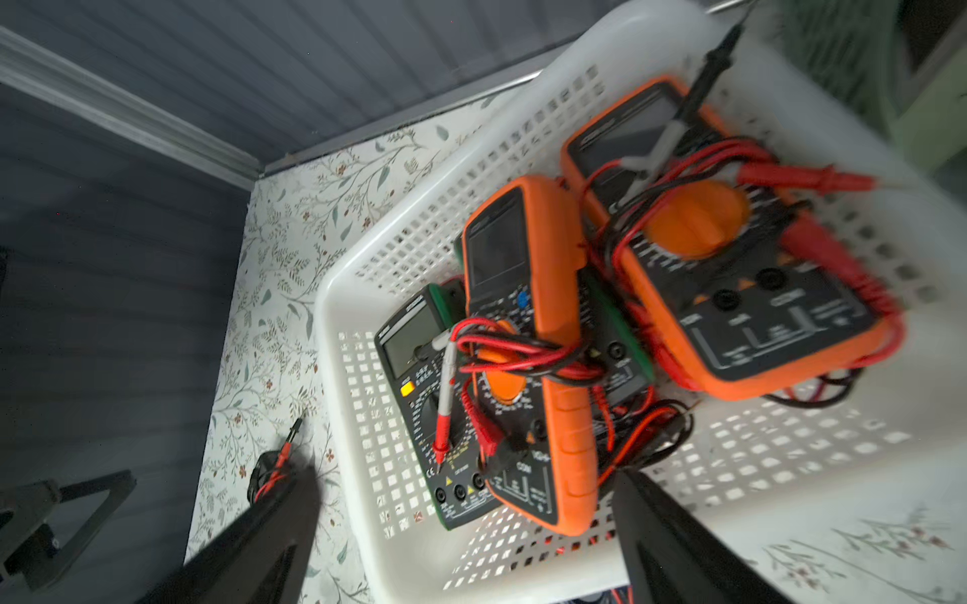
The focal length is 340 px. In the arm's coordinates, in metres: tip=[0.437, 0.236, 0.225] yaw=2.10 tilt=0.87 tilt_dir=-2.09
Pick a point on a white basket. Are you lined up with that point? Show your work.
White basket: at (773, 470)
Where the gripper would land, going straight down: (562, 450)
Offset right in the picture ≈ 0.087 m
Offset up in the picture ≈ -0.007 m
Picture right, in the arm's axes = (cos(yaw), sin(yaw)) = (cos(2.10), sin(2.10)) = (-0.505, 0.863)
Picture up, in the arm's axes = (-sin(yaw), cos(yaw)) = (-0.863, -0.505)
Move = offset right · picture right + offset up · picture up = 0.087 · (-0.505, 0.863) + (-0.007) · (-0.863, -0.505) = (-0.038, 0.079) m
Target = tip + move = (0.437, 0.236) + (-0.038, 0.079) = (0.399, 0.315) m
Length of the move = √((-0.038)² + 0.079²) = 0.088 m
Lined up (within 0.02 m)? 0.088 ≥ 0.02, so no
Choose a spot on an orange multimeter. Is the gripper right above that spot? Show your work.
Orange multimeter: at (525, 258)
Where the gripper would land, going straight down: (562, 450)
Offset right in the picture ≈ -0.013 m
Offset up in the picture ≈ 0.095 m
Picture right, in the arm's axes = (cos(yaw), sin(yaw)) = (cos(2.10), sin(2.10)) = (-0.505, 0.863)
Picture up, in the arm's axes = (-sin(yaw), cos(yaw)) = (-0.863, -0.505)
Move = offset right · picture right + offset up · picture up = -0.013 · (-0.505, 0.863) + 0.095 · (-0.863, -0.505) = (-0.075, -0.059) m
Target = tip + move = (0.437, 0.236) + (-0.075, -0.059) = (0.362, 0.177) m
Length of the move = √((-0.075)² + (-0.059)²) = 0.095 m
Lined up (within 0.02 m)? 0.095 ≥ 0.02, so no
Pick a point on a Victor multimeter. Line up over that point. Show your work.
Victor multimeter: at (431, 311)
Where the gripper would land, going straight down: (562, 450)
Offset right in the picture ≈ -0.129 m
Offset up in the picture ≈ 0.092 m
Picture right, in the arm's axes = (cos(yaw), sin(yaw)) = (cos(2.10), sin(2.10)) = (-0.505, 0.863)
Picture up, in the arm's axes = (-sin(yaw), cos(yaw)) = (-0.863, -0.505)
Move = offset right · picture right + offset up · picture up = -0.129 · (-0.505, 0.863) + 0.092 · (-0.863, -0.505) = (-0.014, -0.158) m
Target = tip + move = (0.437, 0.236) + (-0.014, -0.158) = (0.423, 0.078) m
Length of the move = √((-0.014)² + (-0.158)²) = 0.159 m
Lined up to begin with (within 0.02 m)? 0.159 ≥ 0.02, so no
